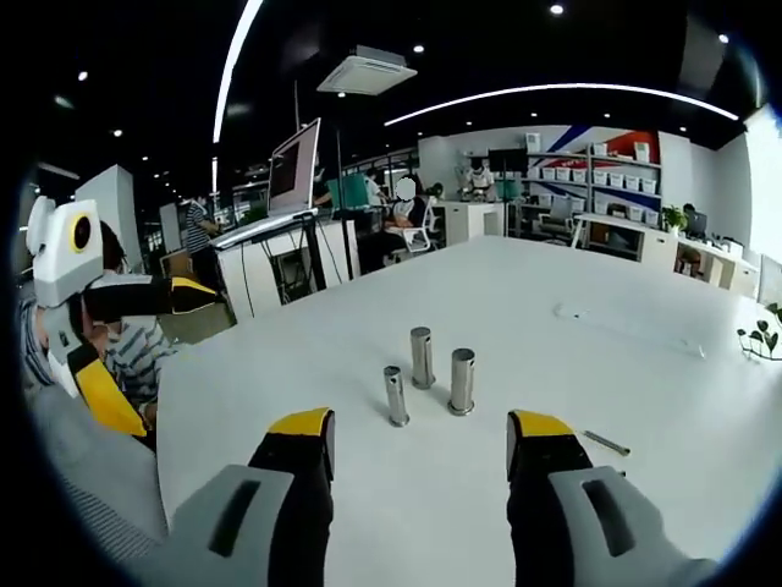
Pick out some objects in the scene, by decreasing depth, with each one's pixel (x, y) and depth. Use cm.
white storage bin: [533, 140]; 403.1 cm
white storage bin: [562, 174]; 382.5 cm
white storage bin: [578, 175]; 358.5 cm
white desk: [463, 220]; 324.1 cm
white storage bin: [598, 148]; 309.1 cm
silver metal cylinder: [423, 377]; 25.5 cm
silver metal cylinder: [461, 402]; 21.6 cm
silver metal cylinder: [398, 416]; 21.1 cm

